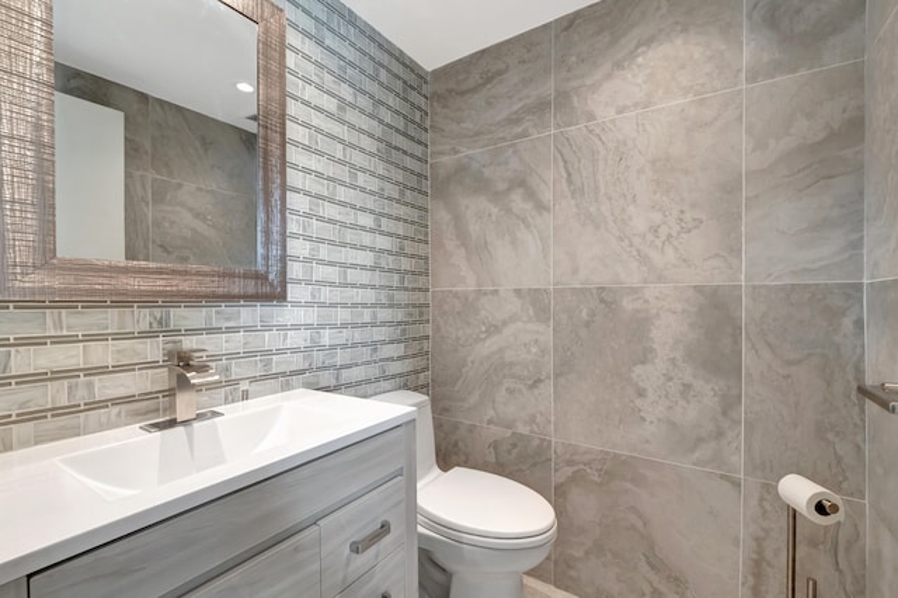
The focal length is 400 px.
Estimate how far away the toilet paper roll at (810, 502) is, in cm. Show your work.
Edge pixels: (777, 483), (843, 517)
Actual size ≈ 18.1 cm
Size in pixels = √((843 - 777)² + (517 - 483)²) = 74 px
Depth = focal length × actual size / size in pixels = 400 × 18.1 / 74 = 97.8 cm
